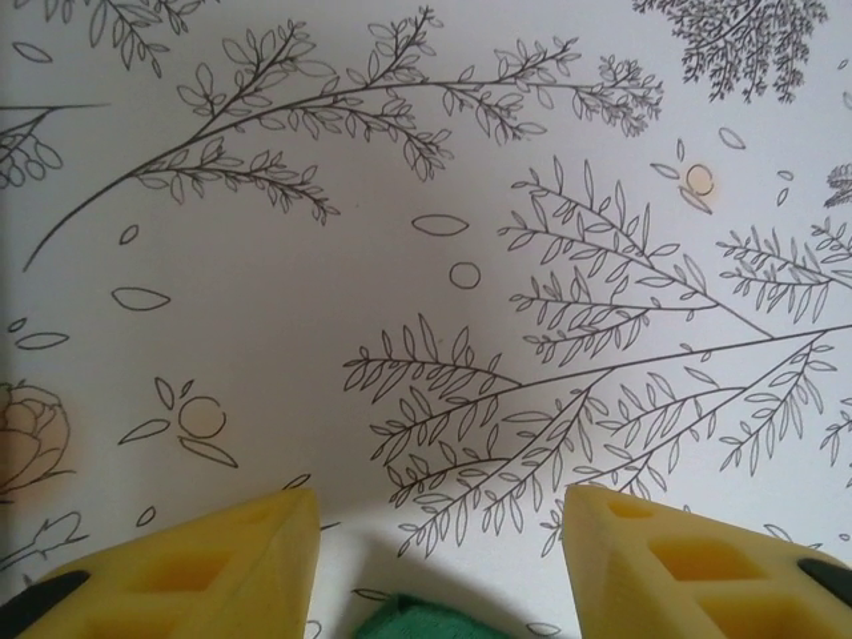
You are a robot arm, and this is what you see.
fingertip-to-green cloth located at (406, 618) displacement: 0.6 centimeters to the left, 2.2 centimeters down, 0.6 centimeters back.
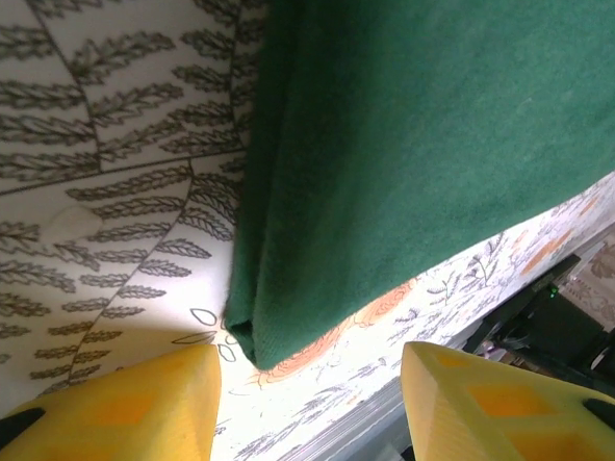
fingertip-to-green cloth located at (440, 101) displacement: 2.4 centimeters to the right, 5.7 centimeters up, 0.7 centimeters forward.
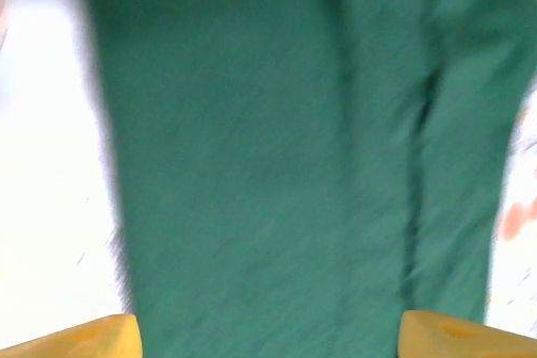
fingertip-to-green cloth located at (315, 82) displacement: 2.2 centimeters to the right, 2.8 centimeters up, 12.4 centimeters forward.
